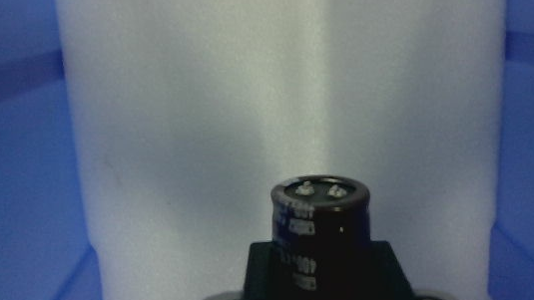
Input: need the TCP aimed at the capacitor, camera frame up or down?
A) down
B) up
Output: B)
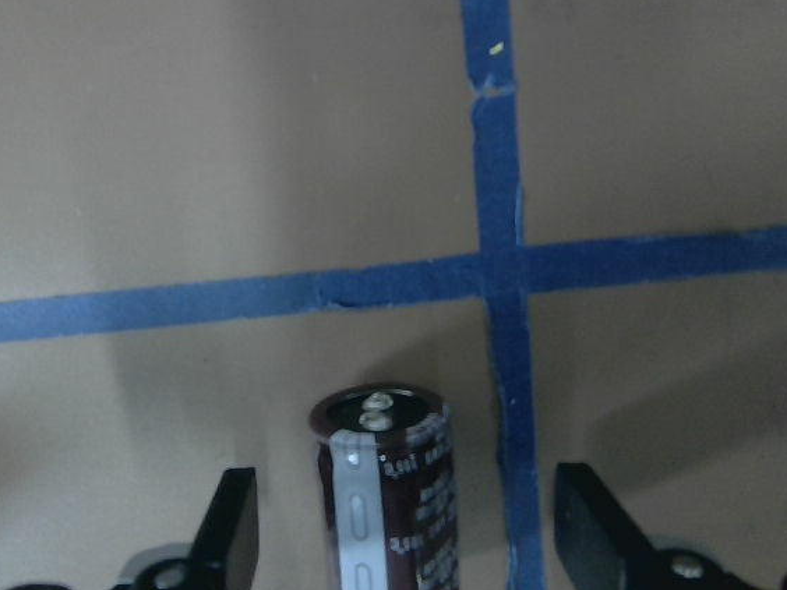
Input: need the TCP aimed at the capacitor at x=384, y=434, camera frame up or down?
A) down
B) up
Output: B)
